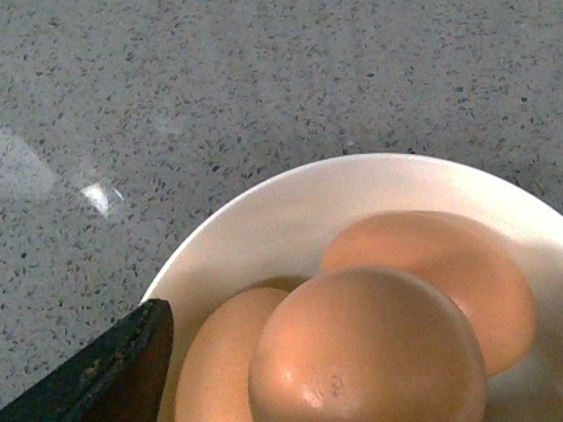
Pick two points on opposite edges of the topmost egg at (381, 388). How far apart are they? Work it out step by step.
Real size ≈ 4.0 cm
Edge pixels: (248, 388), (486, 388)
Apparent size = 486 - 248 = 238 px
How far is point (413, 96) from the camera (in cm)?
21.1
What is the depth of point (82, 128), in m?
0.22
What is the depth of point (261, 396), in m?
0.09
